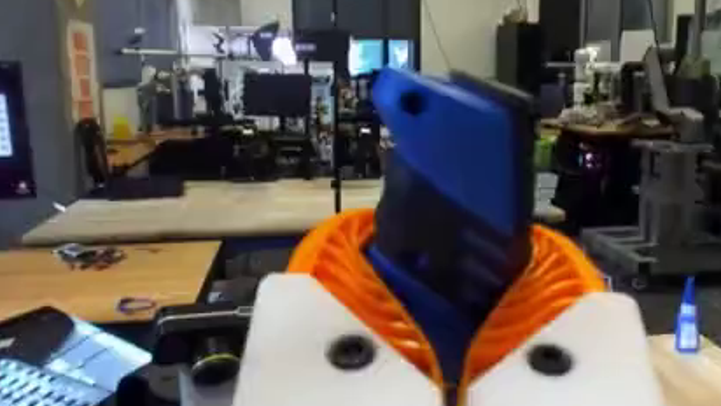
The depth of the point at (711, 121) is 4.07 meters.
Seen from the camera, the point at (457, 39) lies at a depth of 6.93 meters.
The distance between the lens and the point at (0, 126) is 1.75 meters.
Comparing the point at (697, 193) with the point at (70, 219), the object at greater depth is the point at (697, 193).
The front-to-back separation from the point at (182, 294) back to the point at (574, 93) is 3.41 meters.
